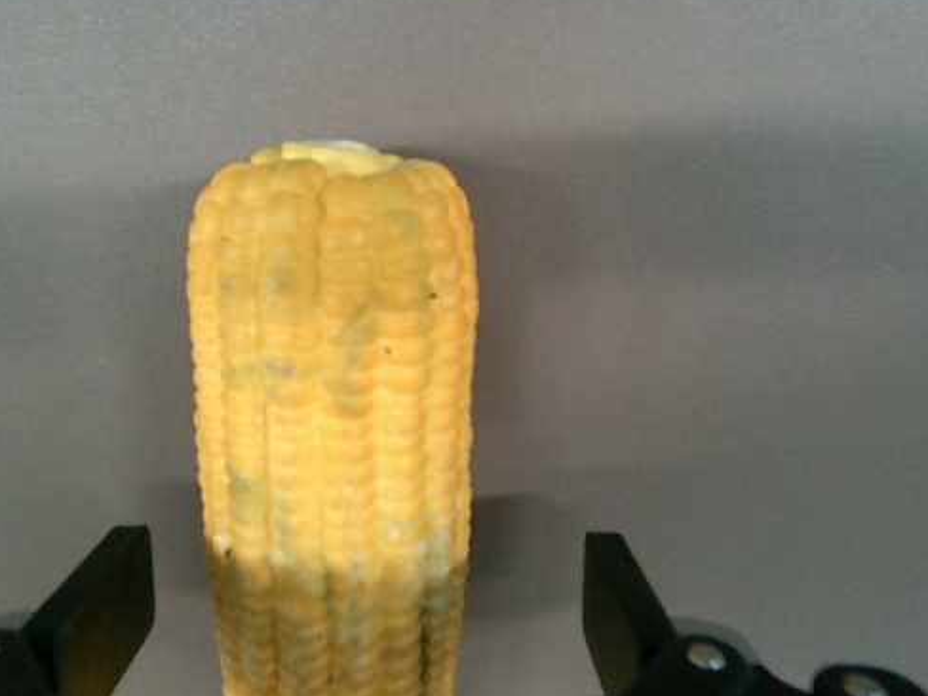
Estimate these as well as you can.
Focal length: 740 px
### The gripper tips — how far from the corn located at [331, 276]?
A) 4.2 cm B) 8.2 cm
B

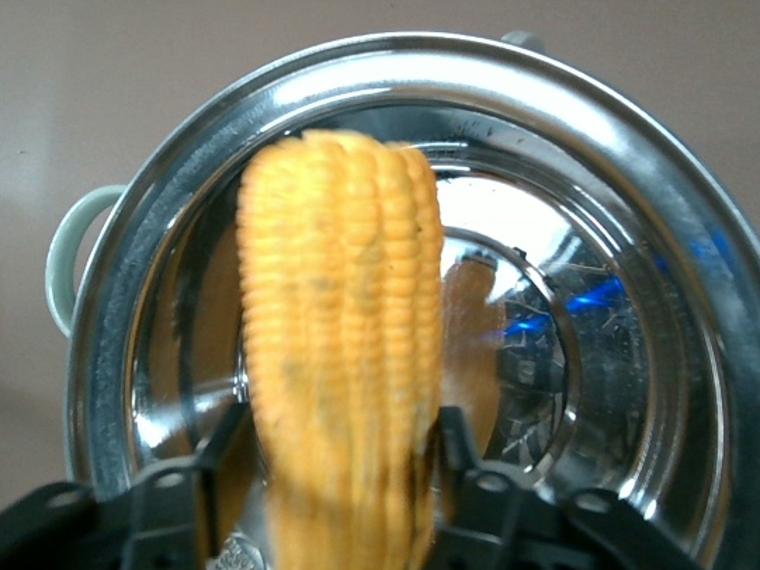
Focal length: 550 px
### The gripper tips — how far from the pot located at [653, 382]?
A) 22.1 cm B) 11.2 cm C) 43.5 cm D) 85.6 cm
B

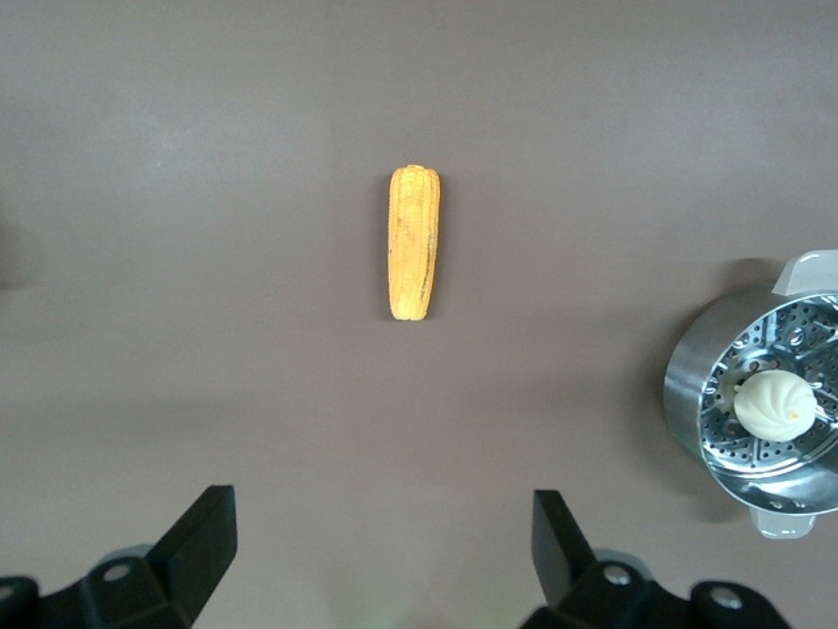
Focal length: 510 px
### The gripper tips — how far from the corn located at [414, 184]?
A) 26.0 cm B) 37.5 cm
B

